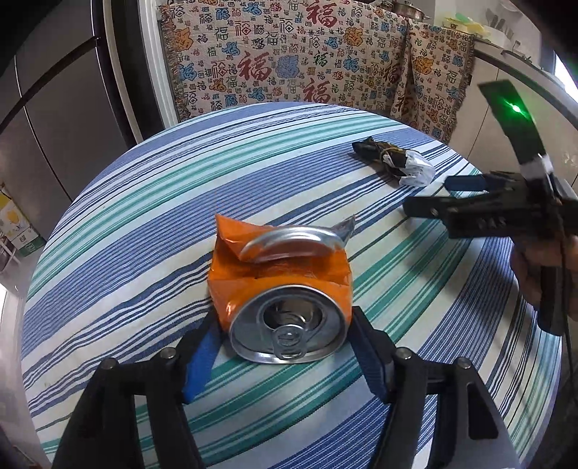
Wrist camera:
Q: distance from camera to point [460, 222], in centimetres?
A: about 11 centimeters
Q: the camera and point [196, 257] more than 6.2 centimeters apart? (yes/no)
A: yes
Q: Which has the larger depth value, point [345, 420] or point [306, 75]?
A: point [306, 75]
Q: How far off is point [258, 235] from whoever took this picture, in centimetres?
A: about 10 centimeters
Q: How much distance separates the camera from point [393, 271], in centimetres?
A: about 14 centimeters
